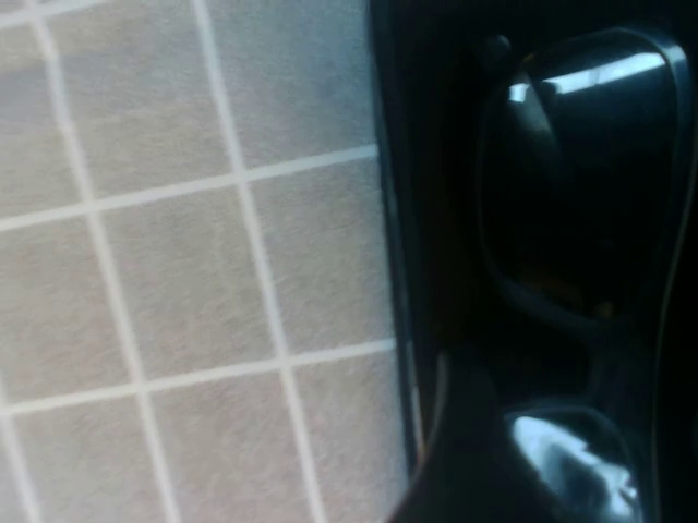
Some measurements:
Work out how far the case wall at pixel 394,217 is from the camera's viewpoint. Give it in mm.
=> Estimated at 162 mm.
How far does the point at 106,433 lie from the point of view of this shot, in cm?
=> Approximately 17.8 cm.
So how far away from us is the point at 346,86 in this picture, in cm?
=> The camera is 15.9 cm from the point at 346,86.
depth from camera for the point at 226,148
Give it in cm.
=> It's roughly 16.4 cm from the lens.
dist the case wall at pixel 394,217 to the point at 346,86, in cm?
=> Straight line: 3.4 cm.
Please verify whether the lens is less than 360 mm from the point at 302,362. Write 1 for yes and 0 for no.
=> 1
